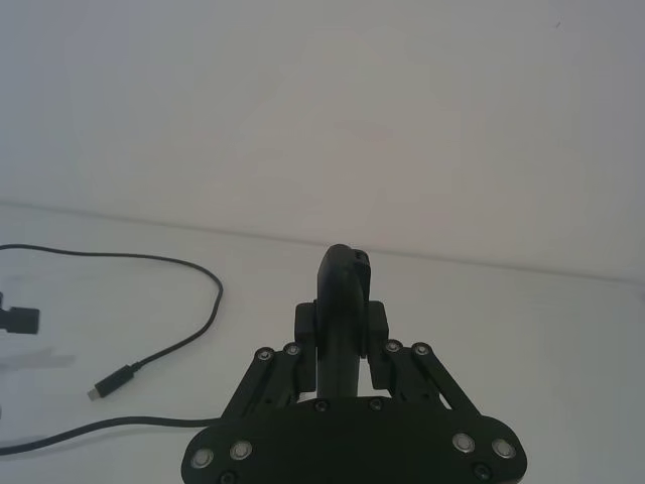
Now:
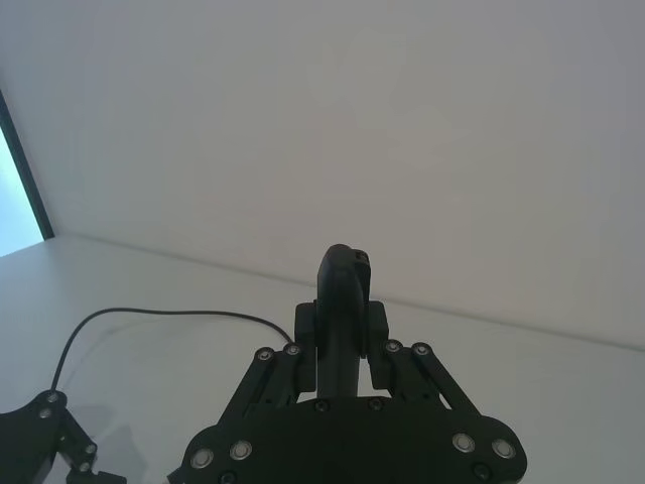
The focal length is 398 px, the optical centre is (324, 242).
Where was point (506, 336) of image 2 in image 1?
[412, 263]
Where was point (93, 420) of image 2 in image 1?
[4, 352]
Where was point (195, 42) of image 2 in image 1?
out of view
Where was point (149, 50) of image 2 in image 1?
out of view
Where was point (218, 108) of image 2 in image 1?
[134, 49]
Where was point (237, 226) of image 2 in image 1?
[156, 176]
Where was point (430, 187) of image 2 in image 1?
[345, 129]
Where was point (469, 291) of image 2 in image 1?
[380, 228]
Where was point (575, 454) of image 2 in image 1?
[465, 338]
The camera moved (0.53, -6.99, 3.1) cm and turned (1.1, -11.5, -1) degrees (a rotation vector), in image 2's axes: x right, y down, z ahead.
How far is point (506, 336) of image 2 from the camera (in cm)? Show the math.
Match in image 1: (412, 263)
Lens distortion: small
Corrected for the turn = (412, 263) rotated by (-1.1, 11.5, 1) degrees = (501, 275)
Parallax in y = 275 - 336 = -61 px
Pixels from centre = 275 - 242 = 33 px
Depth = (focal length * move down - pixels from centre * move ahead) / parallax = (398 * (-6.99) - 33 * 3.1) / (-61) = (-2782.02 - 102.3) / (-61) = -2884.32 / (-61) = 47.3 cm
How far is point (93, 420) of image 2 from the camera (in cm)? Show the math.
Match in image 1: (4, 352)
Lens distortion: small
Corrected for the turn = (4, 352) rotated by (-1.1, 11.5, 1) degrees = (116, 342)
Parallax in y = 342 - 420 = -78 px
Pixels from centre = 342 - 242 = 100 px
Depth = (focal length * move down - pixels from centre * move ahead) / parallax = (398 * (-6.99) - 100 * 3.1) / (-78) = (-2782.02 - 310) / (-78) = -3092.02 / (-78) = 39.6 cm
